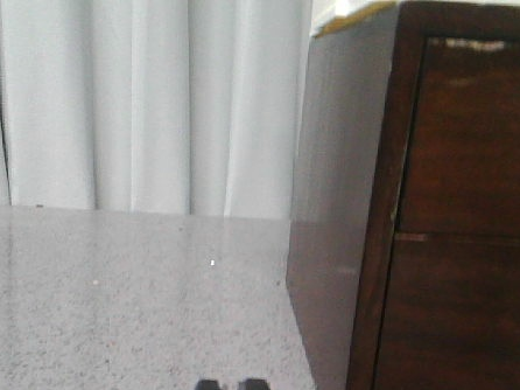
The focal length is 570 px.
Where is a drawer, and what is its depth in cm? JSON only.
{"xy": [491, 96], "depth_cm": 23.9}
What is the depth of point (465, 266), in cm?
25.8
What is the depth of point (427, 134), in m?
0.243
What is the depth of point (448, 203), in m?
0.251
